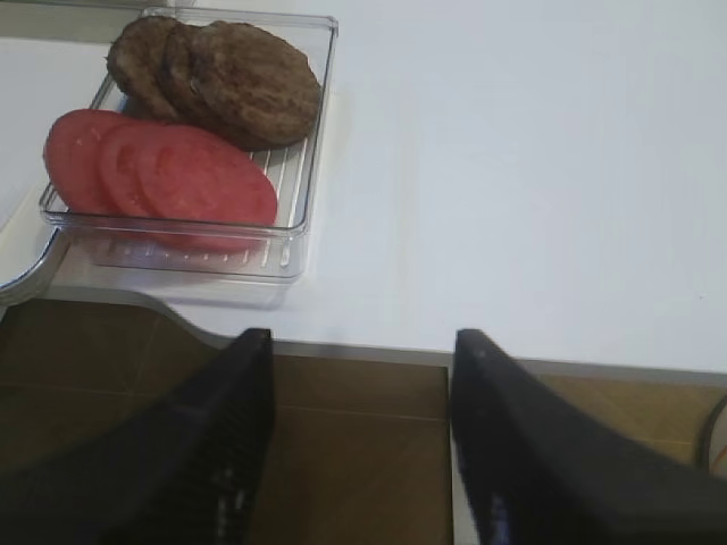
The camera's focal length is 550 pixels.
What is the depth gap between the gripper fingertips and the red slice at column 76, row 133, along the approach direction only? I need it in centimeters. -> It's 19.1 cm.
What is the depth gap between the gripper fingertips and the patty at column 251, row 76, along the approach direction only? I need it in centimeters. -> It's 26.9 cm.
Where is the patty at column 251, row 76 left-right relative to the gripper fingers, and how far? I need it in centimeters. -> I'd say 7.1 cm left.
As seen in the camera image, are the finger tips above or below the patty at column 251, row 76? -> The finger tips appear below the patty at column 251, row 76 in the camera image.
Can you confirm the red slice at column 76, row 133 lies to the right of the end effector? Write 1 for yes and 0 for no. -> 0
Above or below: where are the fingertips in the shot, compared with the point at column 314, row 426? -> In the shot, the fingertips are above the point at column 314, row 426.
